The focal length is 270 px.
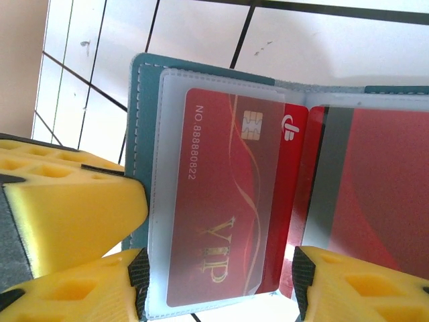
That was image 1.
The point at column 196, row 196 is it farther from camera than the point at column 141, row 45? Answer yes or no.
no
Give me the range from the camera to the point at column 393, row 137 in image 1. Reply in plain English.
The range from the camera to the point at column 393, row 137 in image 1 is 0.09 m.
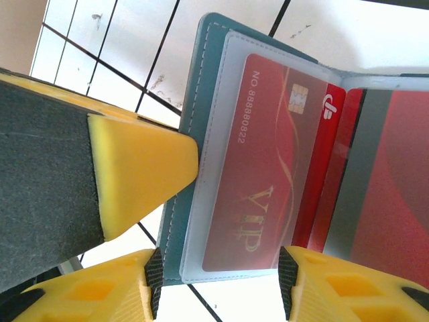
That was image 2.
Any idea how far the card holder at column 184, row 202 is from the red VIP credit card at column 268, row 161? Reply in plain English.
The distance from the card holder at column 184, row 202 to the red VIP credit card at column 268, row 161 is 0.04 m.
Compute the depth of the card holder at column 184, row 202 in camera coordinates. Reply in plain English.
Looking through the camera, the card holder at column 184, row 202 is about 0.10 m away.
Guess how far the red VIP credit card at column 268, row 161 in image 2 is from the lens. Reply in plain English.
The red VIP credit card at column 268, row 161 in image 2 sits 0.11 m from the camera.
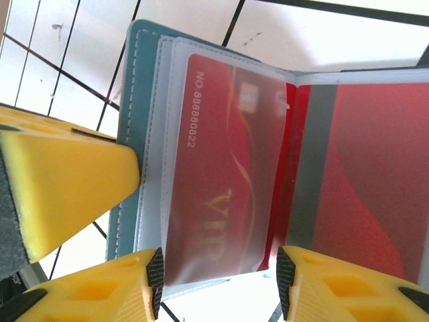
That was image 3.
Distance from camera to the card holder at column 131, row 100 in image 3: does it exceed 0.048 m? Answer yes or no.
yes
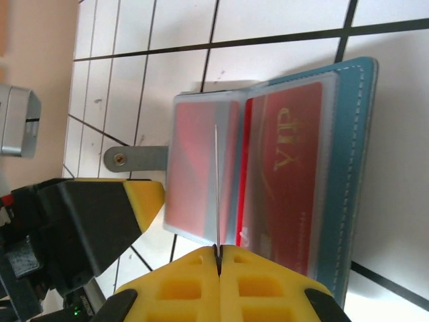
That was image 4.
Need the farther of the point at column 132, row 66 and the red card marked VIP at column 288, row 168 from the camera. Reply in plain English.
Between the point at column 132, row 66 and the red card marked VIP at column 288, row 168, the more distant from the lens is the point at column 132, row 66.
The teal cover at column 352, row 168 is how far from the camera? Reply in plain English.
The camera sees the teal cover at column 352, row 168 at a depth of 0.09 m.
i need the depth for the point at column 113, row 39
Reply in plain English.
In camera coordinates, the point at column 113, row 39 has a depth of 0.34 m.
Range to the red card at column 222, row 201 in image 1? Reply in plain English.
The distance from the camera to the red card at column 222, row 201 in image 1 is 0.10 m.
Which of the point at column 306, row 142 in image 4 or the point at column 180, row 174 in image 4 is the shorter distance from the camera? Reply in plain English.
Comparing how far the point at column 306, row 142 in image 4 and the point at column 180, row 174 in image 4 are from the camera, the nearer is the point at column 306, row 142 in image 4.
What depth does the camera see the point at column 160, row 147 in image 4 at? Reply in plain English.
The scene depth at the point at column 160, row 147 in image 4 is 0.22 m.
